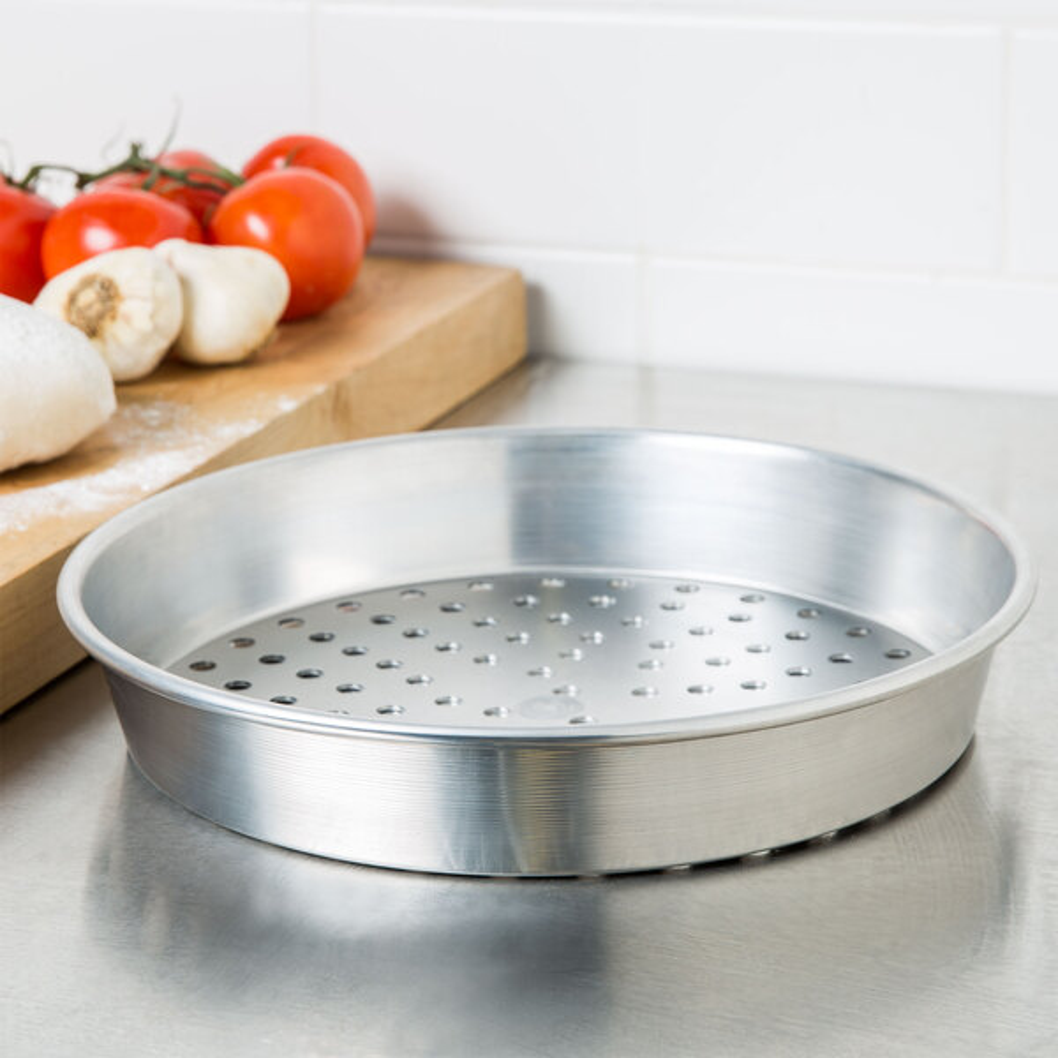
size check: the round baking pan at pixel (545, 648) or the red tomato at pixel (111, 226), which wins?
the round baking pan

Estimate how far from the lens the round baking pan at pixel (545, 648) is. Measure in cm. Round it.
87 centimeters

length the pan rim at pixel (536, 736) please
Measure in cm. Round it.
25 centimeters

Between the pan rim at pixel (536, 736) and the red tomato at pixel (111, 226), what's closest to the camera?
the pan rim

